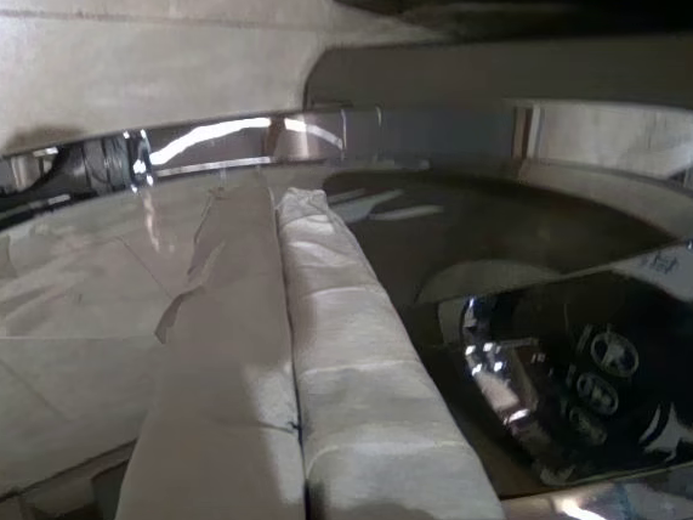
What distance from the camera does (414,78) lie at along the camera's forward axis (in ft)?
2.581

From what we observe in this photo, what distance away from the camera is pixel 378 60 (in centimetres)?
85.0

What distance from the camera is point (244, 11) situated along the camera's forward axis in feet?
3.040

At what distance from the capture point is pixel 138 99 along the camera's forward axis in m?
0.891

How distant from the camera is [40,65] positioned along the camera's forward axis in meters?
0.833
